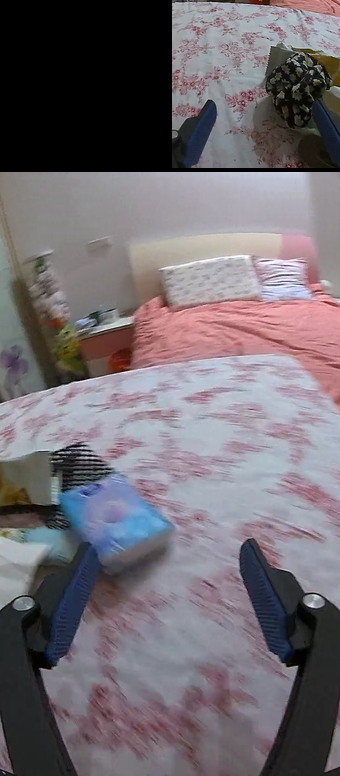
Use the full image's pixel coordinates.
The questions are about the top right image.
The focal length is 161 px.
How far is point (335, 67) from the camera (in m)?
0.205
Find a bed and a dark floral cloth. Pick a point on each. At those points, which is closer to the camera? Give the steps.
Bed: at (331, 2), depth: about 127.2 cm
Dark floral cloth: at (297, 88), depth: about 14.1 cm
Depths: 14.1 < 127.2
Closer: dark floral cloth
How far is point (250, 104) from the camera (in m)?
0.189
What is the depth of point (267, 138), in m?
0.159
